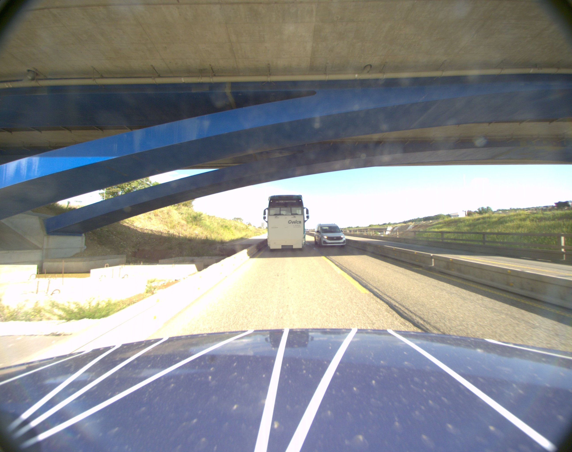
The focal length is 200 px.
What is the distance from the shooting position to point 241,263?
8.71m

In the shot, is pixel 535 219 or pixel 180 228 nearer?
pixel 180 228

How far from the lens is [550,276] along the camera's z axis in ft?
20.1

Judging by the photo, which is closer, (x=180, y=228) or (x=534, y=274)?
(x=534, y=274)

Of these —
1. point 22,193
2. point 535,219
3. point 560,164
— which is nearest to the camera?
point 22,193

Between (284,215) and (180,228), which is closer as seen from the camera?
(284,215)

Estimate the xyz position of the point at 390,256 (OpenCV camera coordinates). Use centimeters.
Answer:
(476, 131, 928)

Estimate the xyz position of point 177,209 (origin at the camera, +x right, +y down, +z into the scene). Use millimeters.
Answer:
(-15438, -2620, 28415)

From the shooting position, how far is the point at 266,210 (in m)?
12.8

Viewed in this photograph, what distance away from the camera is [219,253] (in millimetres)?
17430

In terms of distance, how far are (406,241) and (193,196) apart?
65.5ft

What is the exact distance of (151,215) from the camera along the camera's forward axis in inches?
961

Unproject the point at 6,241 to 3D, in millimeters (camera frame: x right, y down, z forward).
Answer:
(-15231, 730, 10909)

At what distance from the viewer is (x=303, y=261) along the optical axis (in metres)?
9.90

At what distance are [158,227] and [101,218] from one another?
11.3 m

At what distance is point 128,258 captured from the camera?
16.2 m

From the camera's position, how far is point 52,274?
37.4 ft

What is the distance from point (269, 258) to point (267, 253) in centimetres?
189

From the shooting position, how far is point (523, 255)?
1010cm

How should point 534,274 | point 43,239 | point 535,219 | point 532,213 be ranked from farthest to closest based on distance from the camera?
point 532,213, point 535,219, point 43,239, point 534,274

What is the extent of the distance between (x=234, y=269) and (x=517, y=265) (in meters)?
11.7

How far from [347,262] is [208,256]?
474 inches

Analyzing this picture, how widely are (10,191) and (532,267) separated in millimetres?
19800
